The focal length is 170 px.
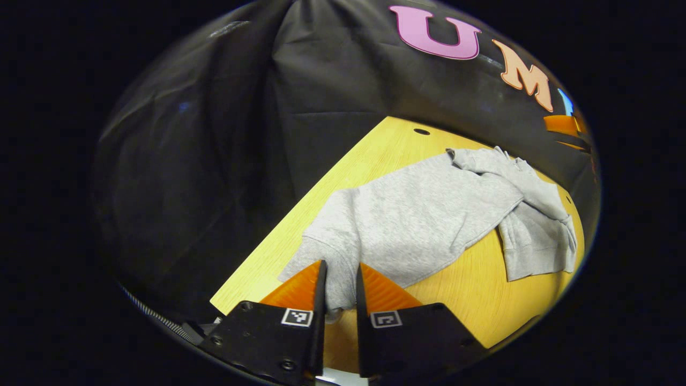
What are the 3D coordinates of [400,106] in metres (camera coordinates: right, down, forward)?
(0.207, -0.371, 0.519)

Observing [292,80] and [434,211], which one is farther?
[292,80]

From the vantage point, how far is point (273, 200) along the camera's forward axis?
0.61 meters

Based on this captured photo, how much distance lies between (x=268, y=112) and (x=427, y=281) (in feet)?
1.98

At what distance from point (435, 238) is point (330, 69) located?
0.61 metres

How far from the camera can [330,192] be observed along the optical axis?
0.22 m

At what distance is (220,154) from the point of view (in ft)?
1.04

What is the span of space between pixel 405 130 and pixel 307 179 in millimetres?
469

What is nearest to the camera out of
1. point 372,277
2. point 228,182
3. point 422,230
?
point 372,277

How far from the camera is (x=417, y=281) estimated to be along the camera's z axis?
0.12m

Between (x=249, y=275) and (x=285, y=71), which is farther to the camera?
(x=285, y=71)

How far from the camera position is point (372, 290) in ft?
0.29

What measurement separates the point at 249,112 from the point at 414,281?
1.743 feet

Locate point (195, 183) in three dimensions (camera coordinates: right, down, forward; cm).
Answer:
(-30.9, -3.3, 26.1)

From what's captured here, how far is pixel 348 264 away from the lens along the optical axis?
12.5cm

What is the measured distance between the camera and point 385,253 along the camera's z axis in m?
0.14

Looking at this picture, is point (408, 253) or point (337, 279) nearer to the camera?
point (337, 279)

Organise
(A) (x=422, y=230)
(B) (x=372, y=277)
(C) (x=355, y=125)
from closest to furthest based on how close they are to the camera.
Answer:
1. (B) (x=372, y=277)
2. (A) (x=422, y=230)
3. (C) (x=355, y=125)

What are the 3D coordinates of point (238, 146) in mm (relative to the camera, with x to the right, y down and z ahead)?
(-275, -152, 373)

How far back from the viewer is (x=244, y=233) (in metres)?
0.45

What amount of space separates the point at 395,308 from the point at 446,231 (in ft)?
0.41

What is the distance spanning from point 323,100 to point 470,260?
0.62 m

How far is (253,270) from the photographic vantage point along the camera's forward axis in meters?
0.13
